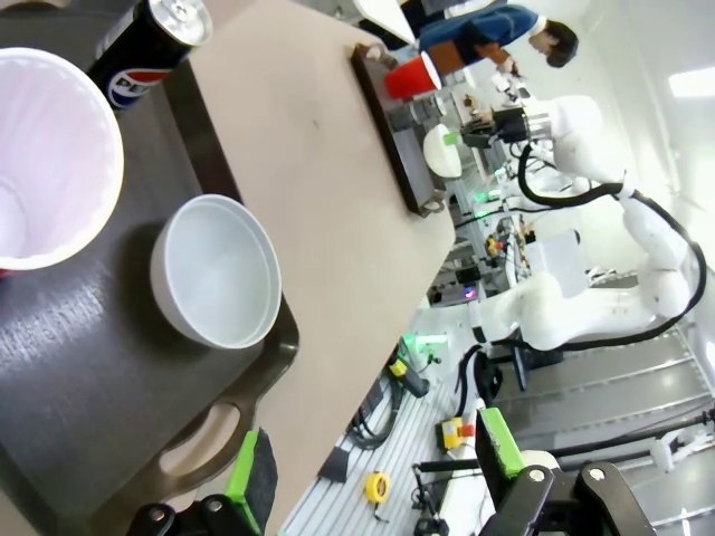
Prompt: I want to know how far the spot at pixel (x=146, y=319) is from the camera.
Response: 26.0cm or so.

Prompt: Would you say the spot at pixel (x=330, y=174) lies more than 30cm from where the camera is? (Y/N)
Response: Y.

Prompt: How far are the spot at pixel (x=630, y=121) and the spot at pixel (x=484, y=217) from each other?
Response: ~279.7cm

